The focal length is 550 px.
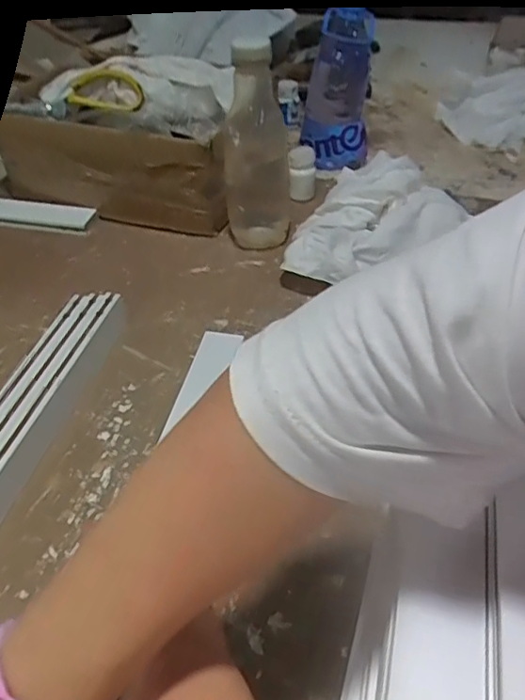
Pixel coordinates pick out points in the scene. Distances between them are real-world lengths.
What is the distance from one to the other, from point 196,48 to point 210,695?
3.502 feet

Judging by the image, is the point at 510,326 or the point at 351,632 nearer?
the point at 510,326

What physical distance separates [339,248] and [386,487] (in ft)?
1.376

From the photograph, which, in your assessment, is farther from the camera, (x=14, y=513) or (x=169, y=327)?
(x=169, y=327)

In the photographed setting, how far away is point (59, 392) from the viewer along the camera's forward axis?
1.711 ft

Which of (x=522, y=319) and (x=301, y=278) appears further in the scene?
(x=301, y=278)

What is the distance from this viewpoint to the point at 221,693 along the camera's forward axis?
246 mm

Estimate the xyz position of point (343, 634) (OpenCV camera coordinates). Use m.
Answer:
(0.054, 0.190, 0.370)

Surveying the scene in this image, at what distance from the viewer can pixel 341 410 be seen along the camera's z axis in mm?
206

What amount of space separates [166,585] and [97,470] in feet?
0.886

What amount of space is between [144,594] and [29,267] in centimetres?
53.8

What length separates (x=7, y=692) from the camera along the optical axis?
0.708ft

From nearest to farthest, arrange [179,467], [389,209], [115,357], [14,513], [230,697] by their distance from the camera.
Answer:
[179,467] → [230,697] → [14,513] → [115,357] → [389,209]

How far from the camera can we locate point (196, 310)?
608 millimetres

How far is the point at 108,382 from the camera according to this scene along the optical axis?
547 mm

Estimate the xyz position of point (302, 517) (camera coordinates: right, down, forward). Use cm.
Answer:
(1.6, 6.8, 22.6)

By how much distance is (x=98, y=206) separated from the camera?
74.8 cm

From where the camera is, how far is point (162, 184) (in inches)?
27.12

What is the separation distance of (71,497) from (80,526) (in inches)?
1.14

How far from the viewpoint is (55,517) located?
1.446 feet

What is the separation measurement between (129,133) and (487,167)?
509mm

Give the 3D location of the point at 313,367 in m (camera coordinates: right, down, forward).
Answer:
(0.019, 0.007, 0.208)

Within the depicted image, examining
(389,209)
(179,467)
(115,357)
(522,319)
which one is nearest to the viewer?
(522,319)
